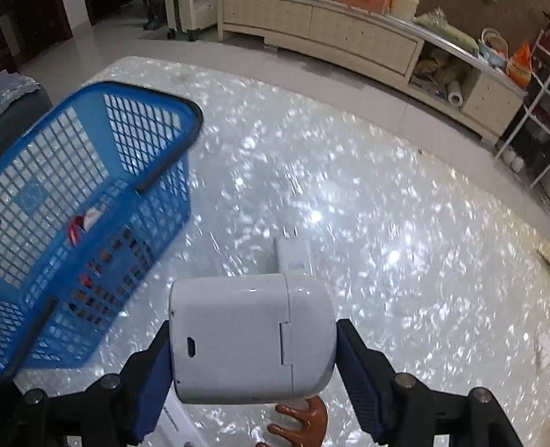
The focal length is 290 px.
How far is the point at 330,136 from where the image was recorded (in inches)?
15.34

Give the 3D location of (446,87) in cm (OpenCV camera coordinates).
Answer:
(99.3, -81.1, 129.2)

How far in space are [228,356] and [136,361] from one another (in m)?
0.031

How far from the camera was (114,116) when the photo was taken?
0.269 meters

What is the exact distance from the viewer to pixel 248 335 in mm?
90

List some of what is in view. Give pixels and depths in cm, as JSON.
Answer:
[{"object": "white plug-in charger block", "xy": [291, 256], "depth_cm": 26.0}, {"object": "cream low cabinet", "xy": [321, 29], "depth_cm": 126.2}, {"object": "brown wooden wide-tooth comb", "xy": [307, 443], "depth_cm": 18.7}, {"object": "pearly white shell-patterned tabletop", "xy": [372, 223], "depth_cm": 31.4}, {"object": "white rounded plastic earbud case", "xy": [251, 339], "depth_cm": 9.0}]

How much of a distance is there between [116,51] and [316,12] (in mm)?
1464

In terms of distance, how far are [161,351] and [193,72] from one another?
52.7cm

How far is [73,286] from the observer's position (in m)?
0.143

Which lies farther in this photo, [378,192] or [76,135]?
[378,192]

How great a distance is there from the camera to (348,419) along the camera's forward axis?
20.1 centimetres

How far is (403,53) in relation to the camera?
3.795 feet

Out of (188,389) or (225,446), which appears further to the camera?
(225,446)

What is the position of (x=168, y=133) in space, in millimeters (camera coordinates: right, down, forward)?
(-102, -89, 253)

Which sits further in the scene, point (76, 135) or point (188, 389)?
point (76, 135)

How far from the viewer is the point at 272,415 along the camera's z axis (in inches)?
7.95

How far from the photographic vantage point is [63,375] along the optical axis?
0.190 meters

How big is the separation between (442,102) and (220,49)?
4.356 feet
